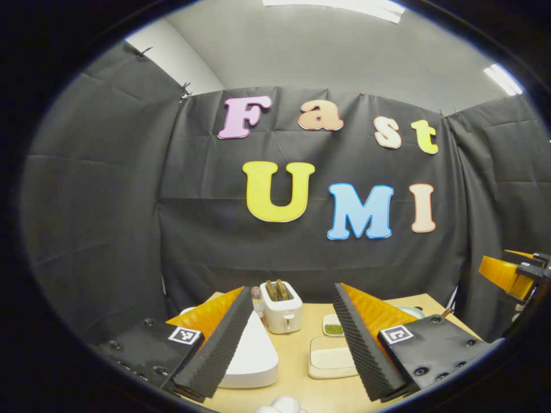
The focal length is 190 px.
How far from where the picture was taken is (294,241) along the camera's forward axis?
926mm

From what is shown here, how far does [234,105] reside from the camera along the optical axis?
102.6 cm

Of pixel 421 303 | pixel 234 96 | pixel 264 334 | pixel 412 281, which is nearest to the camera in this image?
pixel 264 334

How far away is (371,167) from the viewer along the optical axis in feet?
2.880

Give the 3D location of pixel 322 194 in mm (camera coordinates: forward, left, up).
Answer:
(912, -238, 72)

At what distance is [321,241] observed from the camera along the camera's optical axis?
915 millimetres

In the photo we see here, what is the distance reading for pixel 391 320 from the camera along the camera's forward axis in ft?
0.218

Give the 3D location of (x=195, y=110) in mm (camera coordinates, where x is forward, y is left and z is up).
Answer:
(1051, 592, 773)

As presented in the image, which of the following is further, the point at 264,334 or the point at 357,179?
the point at 357,179

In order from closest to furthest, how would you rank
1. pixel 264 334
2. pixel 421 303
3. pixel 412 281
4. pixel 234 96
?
pixel 264 334 → pixel 421 303 → pixel 412 281 → pixel 234 96

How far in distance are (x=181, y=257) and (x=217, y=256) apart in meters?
0.256

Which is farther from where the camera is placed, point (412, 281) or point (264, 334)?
point (412, 281)

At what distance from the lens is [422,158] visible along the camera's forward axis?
84.3 cm

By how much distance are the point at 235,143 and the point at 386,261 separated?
45.81 inches

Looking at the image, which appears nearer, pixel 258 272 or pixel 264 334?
pixel 264 334

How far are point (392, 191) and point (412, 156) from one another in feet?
1.049

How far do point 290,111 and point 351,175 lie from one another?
57.6 centimetres

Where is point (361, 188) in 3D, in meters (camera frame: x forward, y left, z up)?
(0.885, -0.449, 0.110)

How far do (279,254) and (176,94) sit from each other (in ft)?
4.784

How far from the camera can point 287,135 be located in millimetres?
967

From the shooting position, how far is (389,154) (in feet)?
2.841

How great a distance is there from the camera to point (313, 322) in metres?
0.652

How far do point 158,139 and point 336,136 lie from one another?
3.552 ft
